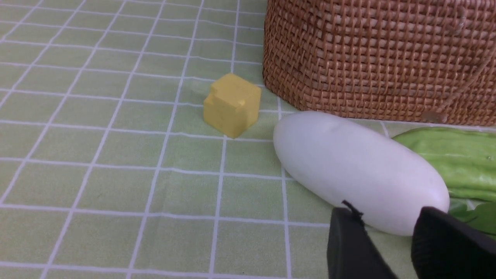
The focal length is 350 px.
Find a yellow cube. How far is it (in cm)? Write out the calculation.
Position in the image: (231, 103)
Endpoints: (219, 131), (245, 80)
Apparent size = √((245 − 219)² + (131 − 80)²) = 57 px
Actual size ≈ 4.7 cm
Depth = focal length × actual size ÷ apparent size = 350 × 4.7 ÷ 57 = 28.9 cm
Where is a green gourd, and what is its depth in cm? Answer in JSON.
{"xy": [458, 150], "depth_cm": 23.6}
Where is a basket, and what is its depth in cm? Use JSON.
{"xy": [372, 59], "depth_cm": 27.5}
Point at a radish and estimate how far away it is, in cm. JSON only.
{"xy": [347, 162], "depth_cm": 21.5}
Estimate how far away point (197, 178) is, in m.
0.256
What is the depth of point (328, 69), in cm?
28.0
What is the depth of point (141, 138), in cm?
27.9
